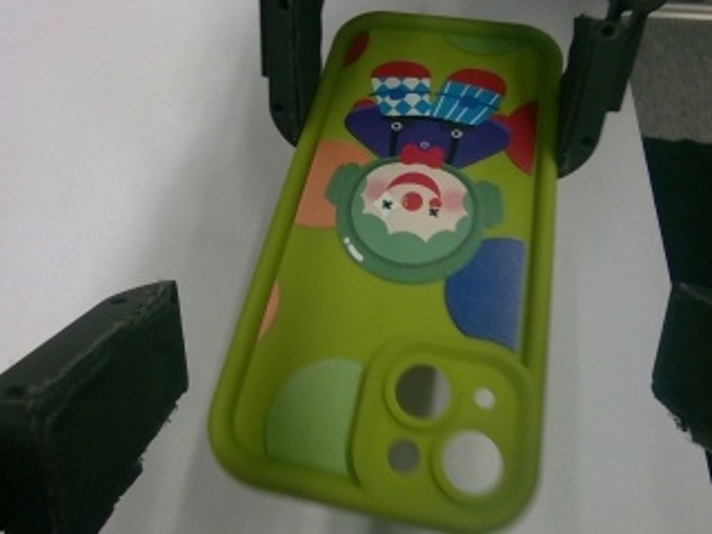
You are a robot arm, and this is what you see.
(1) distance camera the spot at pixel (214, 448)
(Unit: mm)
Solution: It's 107 millimetres away.
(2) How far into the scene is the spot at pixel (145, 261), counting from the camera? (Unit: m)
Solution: Looks like 0.201 metres.
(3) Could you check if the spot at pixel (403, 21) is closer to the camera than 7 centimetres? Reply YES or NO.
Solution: NO
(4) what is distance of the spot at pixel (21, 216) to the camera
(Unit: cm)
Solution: I'd estimate 21.3 centimetres.
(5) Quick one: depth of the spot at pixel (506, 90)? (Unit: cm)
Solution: The spot at pixel (506, 90) sits about 14.3 centimetres away.
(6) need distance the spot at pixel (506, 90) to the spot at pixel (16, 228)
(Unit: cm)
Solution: Approximately 20.6 centimetres.
